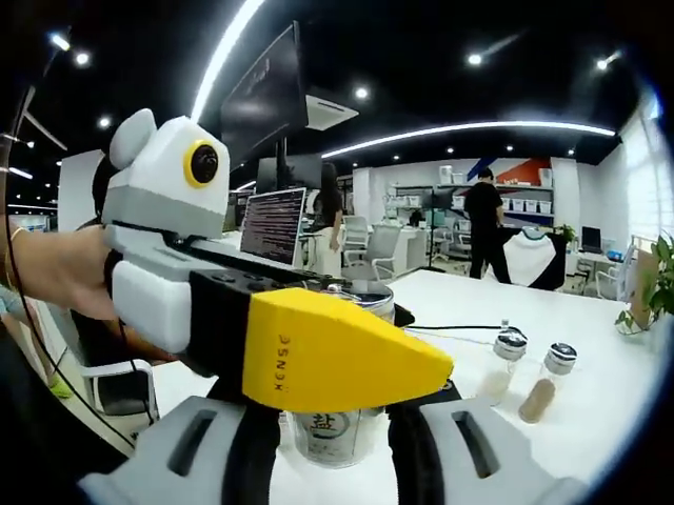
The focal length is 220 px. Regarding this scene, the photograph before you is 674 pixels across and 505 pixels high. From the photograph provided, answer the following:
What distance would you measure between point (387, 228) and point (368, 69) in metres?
2.100

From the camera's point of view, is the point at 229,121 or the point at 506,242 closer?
the point at 229,121

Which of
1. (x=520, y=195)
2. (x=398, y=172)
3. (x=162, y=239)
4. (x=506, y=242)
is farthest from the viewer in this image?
(x=398, y=172)

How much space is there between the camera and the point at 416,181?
540.7 centimetres

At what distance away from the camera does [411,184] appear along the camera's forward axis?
18.077 ft

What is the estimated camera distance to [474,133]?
361.6cm

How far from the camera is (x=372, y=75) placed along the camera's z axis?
7.172ft

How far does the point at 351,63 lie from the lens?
76.99 inches

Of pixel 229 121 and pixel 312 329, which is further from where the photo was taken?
pixel 229 121

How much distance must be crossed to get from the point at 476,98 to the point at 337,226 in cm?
297.0

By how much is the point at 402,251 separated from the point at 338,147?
288.3 centimetres

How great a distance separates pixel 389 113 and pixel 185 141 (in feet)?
13.455

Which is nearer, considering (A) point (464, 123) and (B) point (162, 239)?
(B) point (162, 239)

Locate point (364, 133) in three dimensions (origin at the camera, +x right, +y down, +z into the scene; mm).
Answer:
(659, -2545, 4213)

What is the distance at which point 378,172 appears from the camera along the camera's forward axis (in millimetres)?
6069

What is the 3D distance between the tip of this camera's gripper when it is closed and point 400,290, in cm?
73.8

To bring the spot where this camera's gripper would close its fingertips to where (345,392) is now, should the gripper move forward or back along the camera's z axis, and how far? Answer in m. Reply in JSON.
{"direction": "back", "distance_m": 0.088}

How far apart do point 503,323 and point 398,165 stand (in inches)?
240.07

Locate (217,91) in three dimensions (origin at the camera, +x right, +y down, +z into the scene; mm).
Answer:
(-1578, -2188, 2093)

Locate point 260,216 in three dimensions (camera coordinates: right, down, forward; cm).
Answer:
(-26.2, -12.9, 75.6)

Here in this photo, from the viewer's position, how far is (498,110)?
2301mm

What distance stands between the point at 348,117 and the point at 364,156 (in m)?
2.959

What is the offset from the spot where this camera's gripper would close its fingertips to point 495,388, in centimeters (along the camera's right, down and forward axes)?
(27.7, 18.9, 13.1)

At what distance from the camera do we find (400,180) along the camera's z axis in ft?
18.715

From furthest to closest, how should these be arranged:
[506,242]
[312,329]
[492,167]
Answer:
1. [492,167]
2. [506,242]
3. [312,329]

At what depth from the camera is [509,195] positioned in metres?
3.636

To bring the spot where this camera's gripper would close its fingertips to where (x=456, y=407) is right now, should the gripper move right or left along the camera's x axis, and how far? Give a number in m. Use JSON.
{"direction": "right", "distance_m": 0.027}
